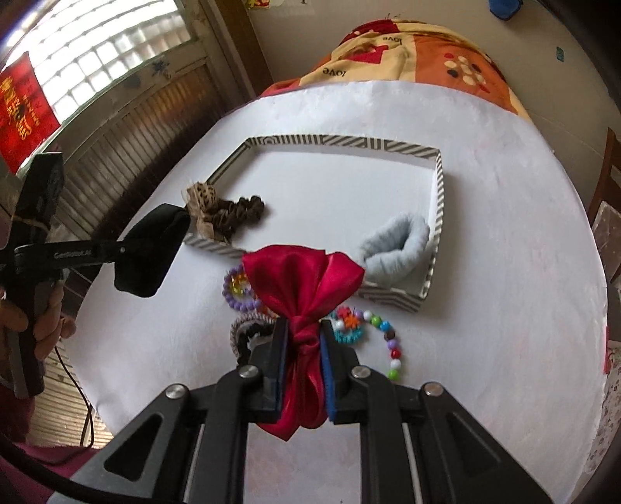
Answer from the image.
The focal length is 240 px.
Between the point at 398,230 and the point at 165,285, the one that lies farther from the camera is the point at 165,285.
Between the point at 339,351 and the point at 208,337, the one that lies farther from the camera is the point at 208,337.
Between the point at 489,340 and the point at 307,163, the one that lies farther from the camera is the point at 307,163.
The camera is separated from the point at 351,359 by 8.5 cm.
The Euclidean distance from the point at 208,337 to the point at 351,359 measures 19.7 cm.
